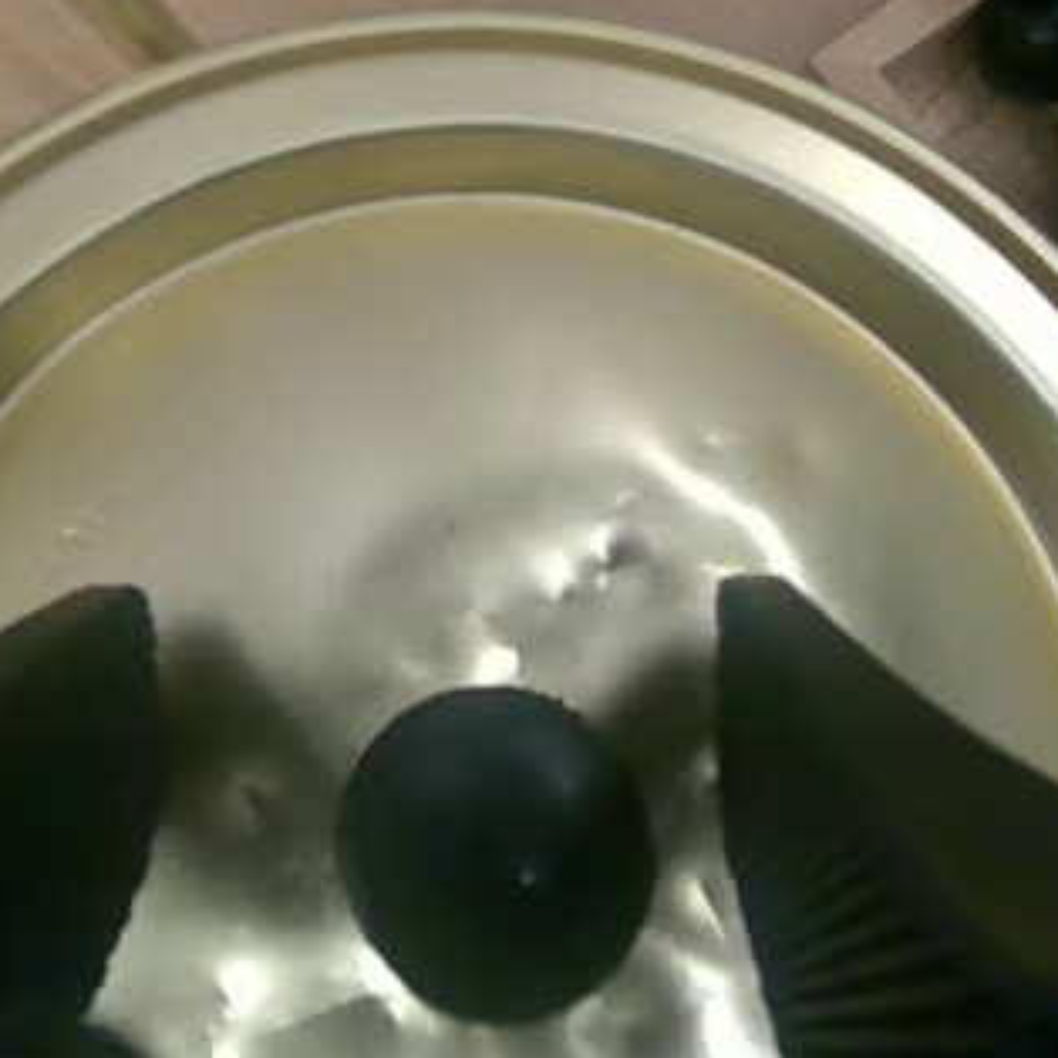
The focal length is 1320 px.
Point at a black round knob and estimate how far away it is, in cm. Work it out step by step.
Pixel: (500, 864)
Edge pixels: (379, 736), (612, 969)
Size in the image = sqrt((612 - 379)^2 + (969 - 736)^2) = 330 px
Real size ≈ 2.7 cm
Depth = focal length * real size / size in the image = 1320 * 2.7 / 330 = 10.8 cm
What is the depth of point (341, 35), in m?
0.144
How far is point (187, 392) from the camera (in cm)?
14.2
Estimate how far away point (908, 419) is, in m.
0.149
